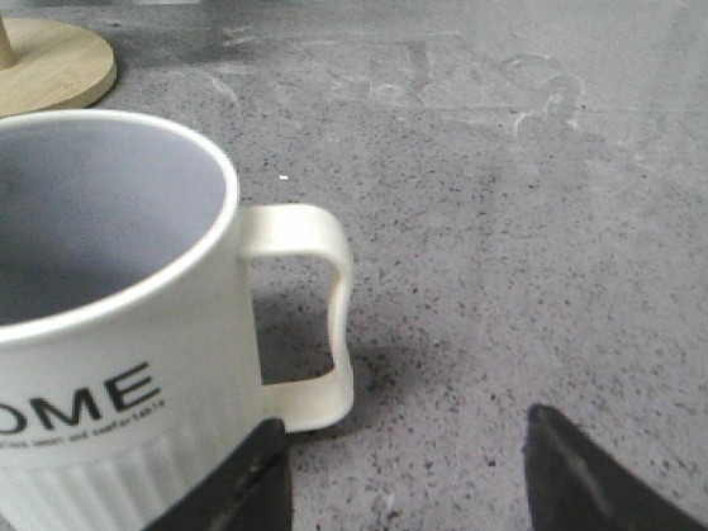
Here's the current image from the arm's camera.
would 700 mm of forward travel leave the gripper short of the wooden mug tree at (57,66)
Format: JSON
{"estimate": false}
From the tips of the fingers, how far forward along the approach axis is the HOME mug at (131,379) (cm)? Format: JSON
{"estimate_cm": 0.9}
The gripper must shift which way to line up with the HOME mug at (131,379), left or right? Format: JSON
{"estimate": "left"}
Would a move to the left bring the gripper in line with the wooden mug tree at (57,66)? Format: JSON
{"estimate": true}
